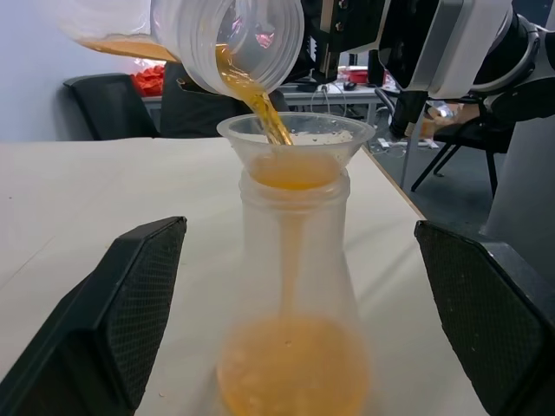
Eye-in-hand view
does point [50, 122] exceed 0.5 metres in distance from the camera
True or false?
true

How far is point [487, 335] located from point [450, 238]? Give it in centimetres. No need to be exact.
2 centimetres

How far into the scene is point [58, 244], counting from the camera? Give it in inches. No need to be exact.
13 inches

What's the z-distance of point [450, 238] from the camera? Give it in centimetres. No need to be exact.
8 centimetres

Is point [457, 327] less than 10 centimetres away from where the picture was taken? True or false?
true

